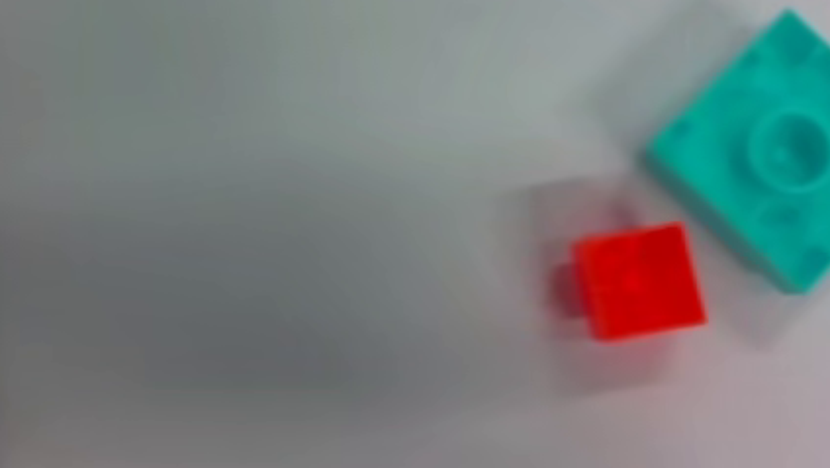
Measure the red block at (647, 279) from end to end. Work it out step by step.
Actual size ≈ 1.7 cm
Endpoints: (583, 292), (694, 271)
Apparent size = √((694 − 583)² + (292 − 271)²) = 113 px
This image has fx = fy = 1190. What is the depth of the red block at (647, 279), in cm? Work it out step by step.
Distance = focal length × actual size / apparent size = 1190 × 1.7 / 113 = 17.9 cm
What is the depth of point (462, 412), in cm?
18.9
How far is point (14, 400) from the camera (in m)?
0.19
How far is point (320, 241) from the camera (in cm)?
19.5
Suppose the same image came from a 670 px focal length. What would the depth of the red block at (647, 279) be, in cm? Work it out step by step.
Distance = focal length × actual size / apparent size = 670 × 1.7 / 113 = 10.1 cm
